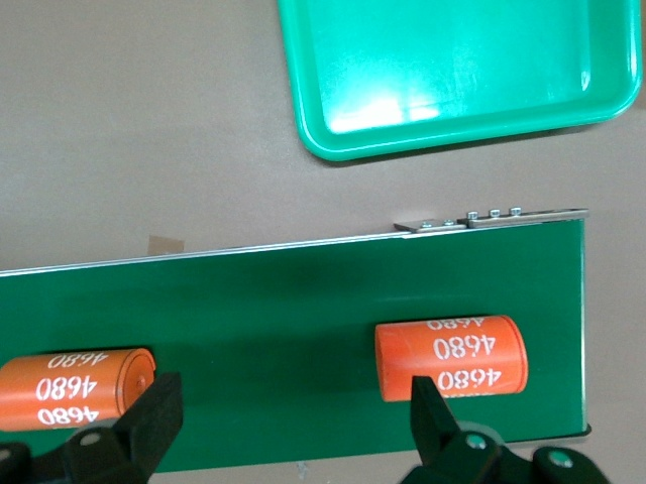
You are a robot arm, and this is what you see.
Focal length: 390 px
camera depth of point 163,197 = 0.32 m.
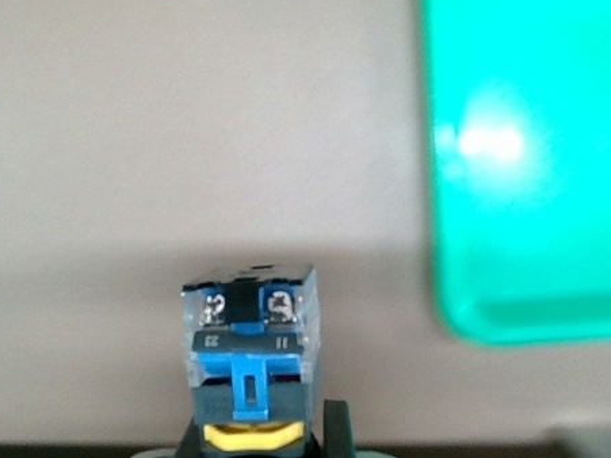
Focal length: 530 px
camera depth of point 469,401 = 0.29 m.
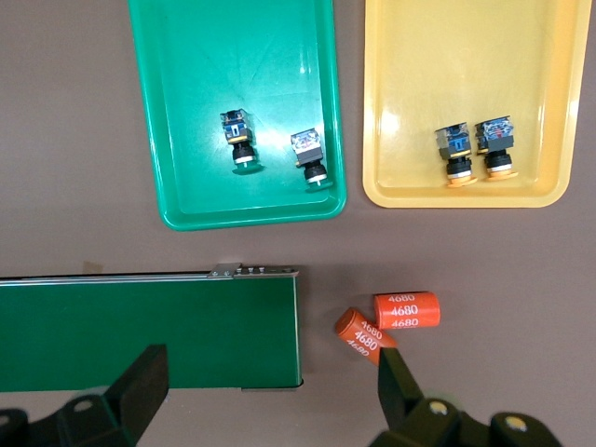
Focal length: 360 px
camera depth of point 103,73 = 0.48 m.
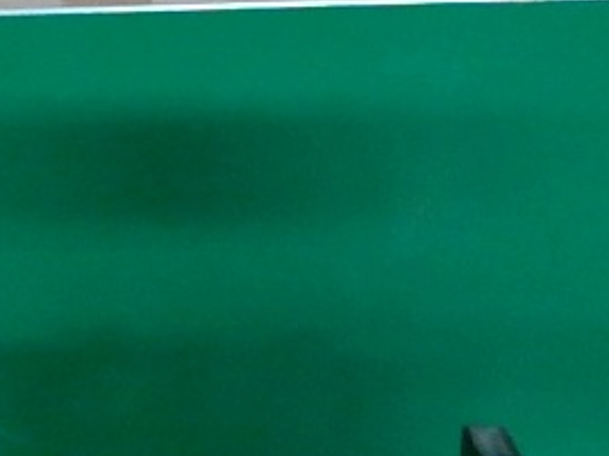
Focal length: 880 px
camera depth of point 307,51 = 0.22 m.
